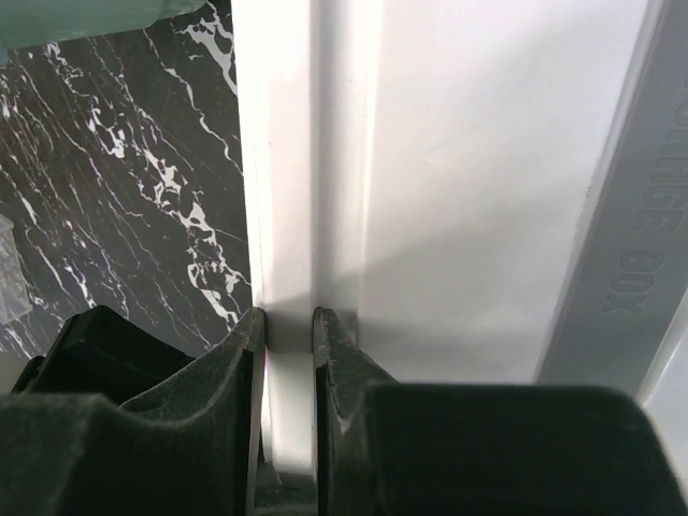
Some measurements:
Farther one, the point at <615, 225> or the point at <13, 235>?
The point at <13, 235>

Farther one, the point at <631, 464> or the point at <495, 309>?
The point at <495, 309>

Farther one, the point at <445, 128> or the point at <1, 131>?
The point at <1, 131>

